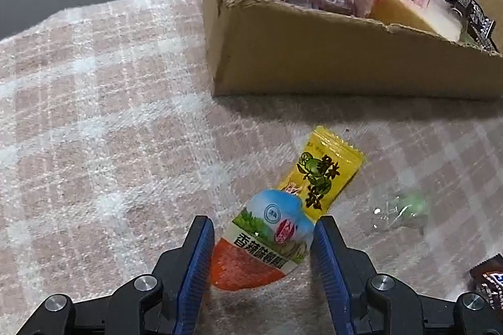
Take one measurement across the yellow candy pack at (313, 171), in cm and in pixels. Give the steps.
Real size ≈ 2.5 cm
Edge pixels: (297, 160), (342, 190)
Size in pixels = √((342 - 297)² + (190 - 160)²) = 54 px
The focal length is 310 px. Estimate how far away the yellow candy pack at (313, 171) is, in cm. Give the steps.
Depth = focal length × real size / size in pixels = 310 × 2.5 / 54 = 14.4 cm
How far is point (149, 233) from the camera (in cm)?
11.7
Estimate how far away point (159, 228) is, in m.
0.12
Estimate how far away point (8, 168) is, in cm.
10.8
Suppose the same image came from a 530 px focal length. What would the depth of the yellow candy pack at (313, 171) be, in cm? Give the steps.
Depth = focal length × real size / size in pixels = 530 × 2.5 / 54 = 24.5 cm
